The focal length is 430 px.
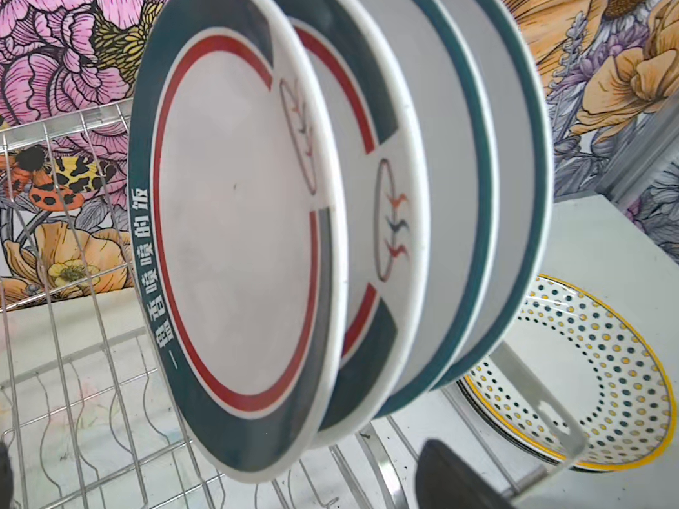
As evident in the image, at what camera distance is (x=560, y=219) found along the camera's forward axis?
30.48 inches

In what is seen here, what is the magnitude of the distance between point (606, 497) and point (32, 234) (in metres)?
0.64

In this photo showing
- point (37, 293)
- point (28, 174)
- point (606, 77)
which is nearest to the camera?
point (28, 174)

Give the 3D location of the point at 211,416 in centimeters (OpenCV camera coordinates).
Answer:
(-5.6, 6.6, 18.5)

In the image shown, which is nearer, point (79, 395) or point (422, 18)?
point (422, 18)

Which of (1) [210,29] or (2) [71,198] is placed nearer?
(1) [210,29]

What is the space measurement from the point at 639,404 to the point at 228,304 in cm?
51.0

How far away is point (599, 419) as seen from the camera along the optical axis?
1.785 feet

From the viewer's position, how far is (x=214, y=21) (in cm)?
15.0

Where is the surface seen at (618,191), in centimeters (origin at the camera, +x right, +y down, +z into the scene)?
(42.5, -10.0, 85.2)

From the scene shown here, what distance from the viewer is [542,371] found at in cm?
56.6

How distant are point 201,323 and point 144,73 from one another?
118 mm

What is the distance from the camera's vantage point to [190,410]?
19.5 cm

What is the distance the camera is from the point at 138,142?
0.690 ft

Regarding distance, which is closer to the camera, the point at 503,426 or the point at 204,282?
the point at 204,282

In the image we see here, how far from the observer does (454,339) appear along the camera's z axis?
13.9 centimetres

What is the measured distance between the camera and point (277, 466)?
13.9 cm

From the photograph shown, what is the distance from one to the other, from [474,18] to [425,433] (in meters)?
0.46

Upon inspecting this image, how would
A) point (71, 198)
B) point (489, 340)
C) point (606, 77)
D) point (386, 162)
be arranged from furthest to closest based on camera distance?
point (606, 77), point (71, 198), point (489, 340), point (386, 162)

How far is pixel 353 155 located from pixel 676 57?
704 millimetres

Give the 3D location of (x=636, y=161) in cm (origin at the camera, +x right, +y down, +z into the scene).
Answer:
(43.0, -13.8, 81.2)

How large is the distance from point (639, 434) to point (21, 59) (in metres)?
0.65

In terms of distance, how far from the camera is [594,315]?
0.60 m
